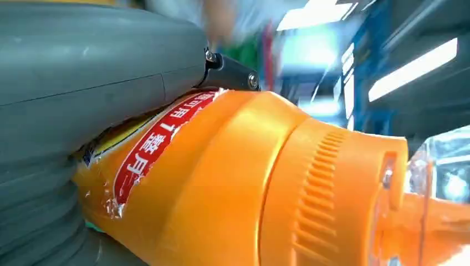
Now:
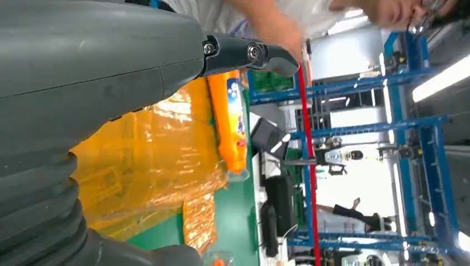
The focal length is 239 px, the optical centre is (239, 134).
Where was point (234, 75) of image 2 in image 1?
hidden
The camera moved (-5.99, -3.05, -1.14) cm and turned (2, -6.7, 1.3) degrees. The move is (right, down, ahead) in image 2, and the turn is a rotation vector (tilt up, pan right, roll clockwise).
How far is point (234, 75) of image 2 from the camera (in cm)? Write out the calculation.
In image 1: hidden, so can't triangulate
Depth by eye ≈ 58.3 cm
